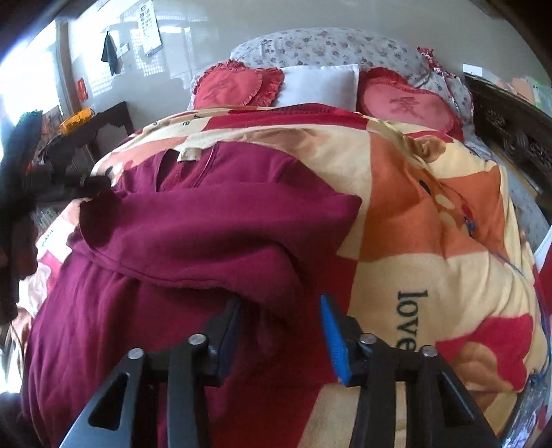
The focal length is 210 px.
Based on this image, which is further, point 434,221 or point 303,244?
point 434,221

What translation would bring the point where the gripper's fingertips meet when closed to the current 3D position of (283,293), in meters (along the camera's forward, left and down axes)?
(0.004, -0.003, -0.005)

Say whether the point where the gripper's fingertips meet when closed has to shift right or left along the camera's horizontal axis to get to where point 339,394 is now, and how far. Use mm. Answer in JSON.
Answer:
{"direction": "right", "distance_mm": 40}

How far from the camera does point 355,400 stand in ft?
0.346

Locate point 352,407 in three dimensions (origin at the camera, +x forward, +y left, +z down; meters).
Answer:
(0.103, -0.049, 0.108)

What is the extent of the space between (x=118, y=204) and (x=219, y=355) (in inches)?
10.66

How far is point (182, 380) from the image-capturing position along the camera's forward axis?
0.176ft

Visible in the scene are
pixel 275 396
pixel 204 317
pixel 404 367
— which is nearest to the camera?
pixel 404 367

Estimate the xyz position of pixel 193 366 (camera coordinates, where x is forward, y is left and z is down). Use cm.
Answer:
(6.2, 2.9, 4.3)

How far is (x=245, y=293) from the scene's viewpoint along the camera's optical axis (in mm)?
131

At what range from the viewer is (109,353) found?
12.2cm

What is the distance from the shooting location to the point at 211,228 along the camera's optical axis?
160 millimetres

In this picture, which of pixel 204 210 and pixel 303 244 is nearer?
pixel 303 244

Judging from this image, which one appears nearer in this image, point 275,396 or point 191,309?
point 275,396

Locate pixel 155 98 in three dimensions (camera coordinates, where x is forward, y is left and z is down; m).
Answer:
(1.124, 0.924, -1.106)

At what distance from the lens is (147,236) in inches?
7.02

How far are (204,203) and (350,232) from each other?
141 millimetres

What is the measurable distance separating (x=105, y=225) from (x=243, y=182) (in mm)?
201

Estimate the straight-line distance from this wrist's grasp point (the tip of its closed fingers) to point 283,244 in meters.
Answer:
0.043

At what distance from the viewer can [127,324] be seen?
0.476 feet

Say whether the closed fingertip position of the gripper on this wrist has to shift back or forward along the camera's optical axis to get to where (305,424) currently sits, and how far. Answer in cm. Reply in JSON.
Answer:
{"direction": "back", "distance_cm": 2.6}

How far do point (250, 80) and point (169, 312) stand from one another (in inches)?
31.40

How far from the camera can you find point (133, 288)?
0.171m

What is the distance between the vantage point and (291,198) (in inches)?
7.04

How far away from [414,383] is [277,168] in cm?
20.1

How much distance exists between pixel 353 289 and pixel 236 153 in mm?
194

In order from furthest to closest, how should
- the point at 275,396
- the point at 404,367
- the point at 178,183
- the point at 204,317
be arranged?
the point at 178,183, the point at 204,317, the point at 275,396, the point at 404,367
